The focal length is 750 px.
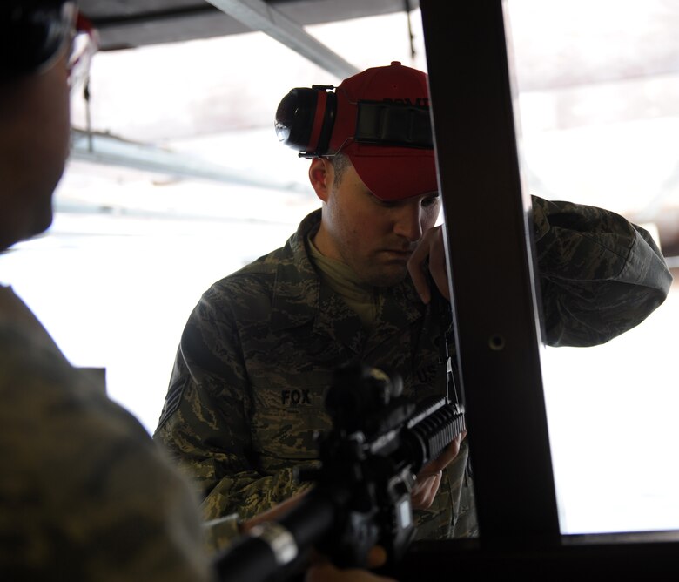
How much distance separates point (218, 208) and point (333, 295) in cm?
449

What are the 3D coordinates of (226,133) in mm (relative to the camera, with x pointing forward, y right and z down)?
(4859, -726, -1012)

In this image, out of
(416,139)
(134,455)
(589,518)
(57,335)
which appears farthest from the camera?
(57,335)

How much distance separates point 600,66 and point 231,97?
2.15 meters

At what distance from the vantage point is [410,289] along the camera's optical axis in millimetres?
1609

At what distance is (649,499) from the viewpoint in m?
5.21

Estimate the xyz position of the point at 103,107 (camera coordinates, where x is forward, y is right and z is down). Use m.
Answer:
(4.59, -1.44, -1.12)

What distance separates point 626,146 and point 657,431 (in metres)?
2.49

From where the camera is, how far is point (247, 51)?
4.16 m

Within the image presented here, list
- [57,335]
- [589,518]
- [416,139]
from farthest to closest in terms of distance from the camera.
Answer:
[57,335] → [589,518] → [416,139]

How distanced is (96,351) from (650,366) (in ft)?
16.8

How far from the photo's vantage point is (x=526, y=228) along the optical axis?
86 cm

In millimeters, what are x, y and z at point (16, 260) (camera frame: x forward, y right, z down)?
(5938, -2538, -236)

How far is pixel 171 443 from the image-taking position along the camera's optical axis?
145 cm

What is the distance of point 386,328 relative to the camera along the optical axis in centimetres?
158

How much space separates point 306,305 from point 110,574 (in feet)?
3.92

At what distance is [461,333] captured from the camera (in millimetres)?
849

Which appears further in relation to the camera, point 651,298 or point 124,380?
point 124,380

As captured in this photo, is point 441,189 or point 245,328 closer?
point 441,189

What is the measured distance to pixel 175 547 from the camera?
40 centimetres

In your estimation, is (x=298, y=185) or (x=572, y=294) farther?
(x=298, y=185)

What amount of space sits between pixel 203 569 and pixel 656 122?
17.2ft

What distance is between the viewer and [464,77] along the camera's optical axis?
85 cm
